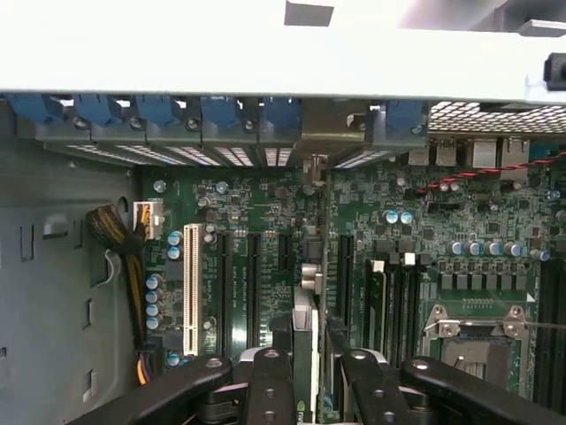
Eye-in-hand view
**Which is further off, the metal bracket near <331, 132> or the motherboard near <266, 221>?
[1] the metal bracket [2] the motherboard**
[2]

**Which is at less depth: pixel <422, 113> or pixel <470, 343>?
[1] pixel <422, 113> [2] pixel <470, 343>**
[1]

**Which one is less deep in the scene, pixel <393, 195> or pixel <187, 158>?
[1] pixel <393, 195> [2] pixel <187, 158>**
[2]

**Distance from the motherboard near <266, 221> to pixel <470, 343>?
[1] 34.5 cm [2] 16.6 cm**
[2]

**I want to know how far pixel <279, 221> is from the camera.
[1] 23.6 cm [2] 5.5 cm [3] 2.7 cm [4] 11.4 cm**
[1]

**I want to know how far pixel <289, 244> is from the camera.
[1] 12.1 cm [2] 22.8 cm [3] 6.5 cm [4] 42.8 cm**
[2]

